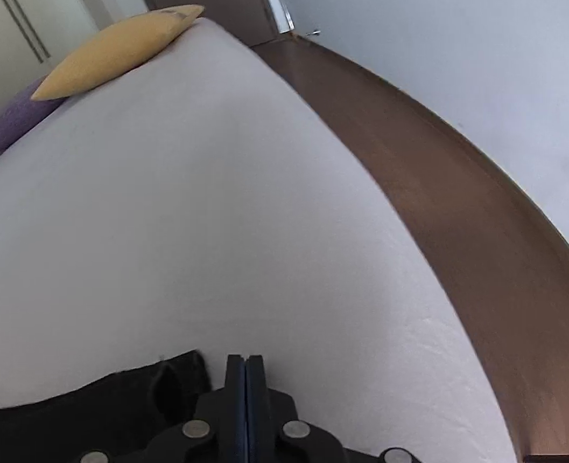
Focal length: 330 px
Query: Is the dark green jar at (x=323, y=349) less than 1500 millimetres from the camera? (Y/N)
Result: Dark green jar not visible.
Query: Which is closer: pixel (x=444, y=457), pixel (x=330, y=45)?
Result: pixel (x=444, y=457)
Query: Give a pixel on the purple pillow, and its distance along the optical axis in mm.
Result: (x=19, y=126), 664 millimetres
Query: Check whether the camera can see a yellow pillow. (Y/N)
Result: Y.
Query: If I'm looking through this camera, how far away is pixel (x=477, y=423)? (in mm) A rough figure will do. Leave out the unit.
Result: 104
